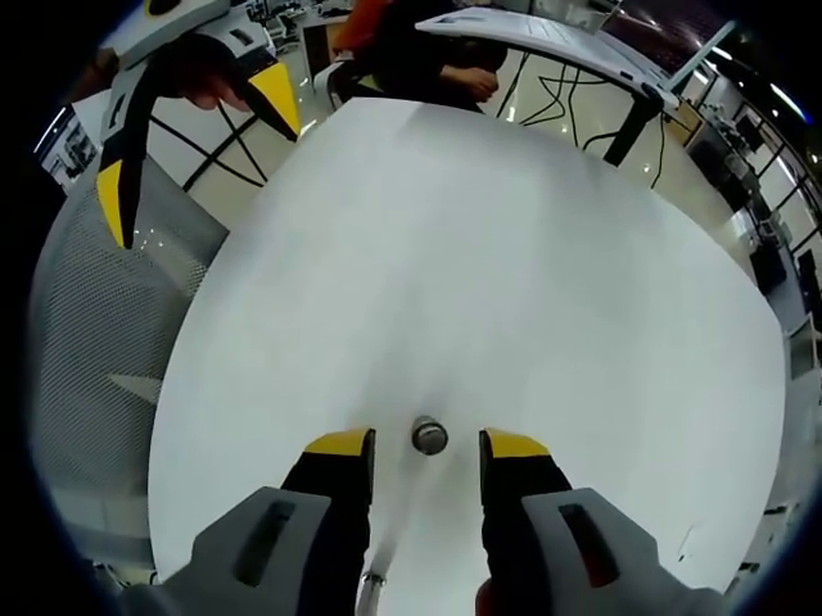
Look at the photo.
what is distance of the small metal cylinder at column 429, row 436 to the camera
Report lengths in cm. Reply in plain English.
The small metal cylinder at column 429, row 436 has a depth from the camera of 10.3 cm.
